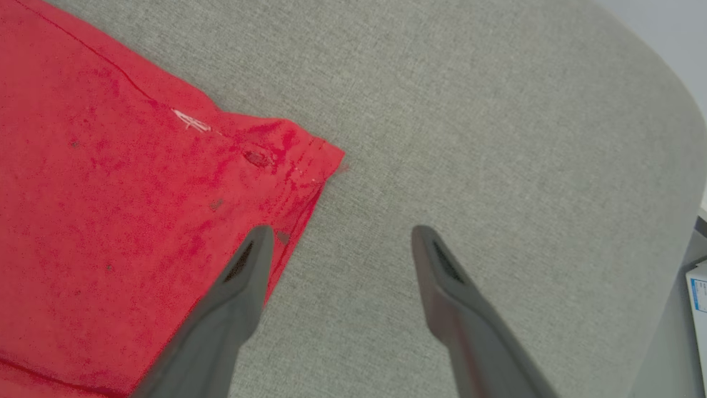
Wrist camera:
the spot at pixel column 698, row 258 observed depth (cm) = 76.4
nearest pick (the spot at pixel column 410, row 91, the spot at pixel column 136, row 115) = spot at pixel column 136, row 115
the spot at pixel column 216, row 28 depth (from camera) (cm) = 18.8
farther one between the spot at pixel column 34, row 288 and the spot at pixel column 622, row 386 = spot at pixel column 622, row 386
estimated depth of the spot at pixel column 568, row 230 (cm) = 24.5
range the spot at pixel column 136, row 115 to the spot at pixel column 410, row 91 (cm) = 15.3
true distance the spot at pixel column 698, row 258 to the spot at pixel column 622, row 386 (cm) = 74.2
